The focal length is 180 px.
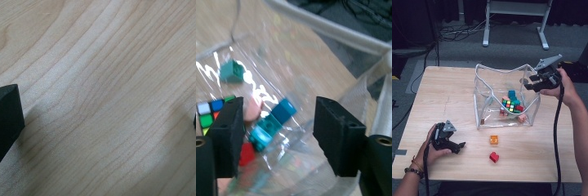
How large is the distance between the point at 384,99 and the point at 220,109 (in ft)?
0.618

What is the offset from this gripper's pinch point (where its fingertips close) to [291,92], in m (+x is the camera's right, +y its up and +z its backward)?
(0.003, 0.017, -0.233)

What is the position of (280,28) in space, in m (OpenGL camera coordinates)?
(-0.032, 0.159, -0.409)

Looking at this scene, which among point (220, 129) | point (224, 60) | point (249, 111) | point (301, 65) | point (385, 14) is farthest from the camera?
point (385, 14)

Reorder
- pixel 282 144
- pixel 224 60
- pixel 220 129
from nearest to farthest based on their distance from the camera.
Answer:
pixel 220 129 < pixel 282 144 < pixel 224 60

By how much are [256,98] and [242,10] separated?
0.781 ft

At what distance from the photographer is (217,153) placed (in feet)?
0.215

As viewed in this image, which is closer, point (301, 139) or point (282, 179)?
point (282, 179)

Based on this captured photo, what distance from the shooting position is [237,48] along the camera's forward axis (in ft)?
1.139

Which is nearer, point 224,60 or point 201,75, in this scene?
point 201,75

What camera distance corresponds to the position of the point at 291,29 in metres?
0.418

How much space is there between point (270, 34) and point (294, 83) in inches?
5.06

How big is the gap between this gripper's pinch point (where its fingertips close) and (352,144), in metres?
0.052

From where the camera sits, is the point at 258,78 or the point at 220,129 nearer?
the point at 220,129

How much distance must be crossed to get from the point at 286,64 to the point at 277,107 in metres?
0.118

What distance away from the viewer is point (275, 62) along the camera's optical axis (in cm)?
36.4

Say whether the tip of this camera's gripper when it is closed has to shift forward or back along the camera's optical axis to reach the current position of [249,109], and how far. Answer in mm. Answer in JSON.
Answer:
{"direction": "forward", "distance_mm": 157}

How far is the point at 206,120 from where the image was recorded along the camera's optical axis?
21.7 centimetres

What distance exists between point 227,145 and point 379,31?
5.909ft

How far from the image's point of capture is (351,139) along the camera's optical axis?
0.073 m

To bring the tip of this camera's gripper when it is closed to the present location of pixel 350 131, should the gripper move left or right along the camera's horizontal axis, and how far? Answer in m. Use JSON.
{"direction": "right", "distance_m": 0.031}

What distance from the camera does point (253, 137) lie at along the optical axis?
25.4cm

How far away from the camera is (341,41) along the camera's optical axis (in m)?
0.141

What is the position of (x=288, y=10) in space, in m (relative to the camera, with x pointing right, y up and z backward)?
(-0.004, 0.067, -0.137)

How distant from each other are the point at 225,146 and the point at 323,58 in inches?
14.65

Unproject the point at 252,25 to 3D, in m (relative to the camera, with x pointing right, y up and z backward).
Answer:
(-0.092, 0.161, -0.386)

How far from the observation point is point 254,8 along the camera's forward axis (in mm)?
410
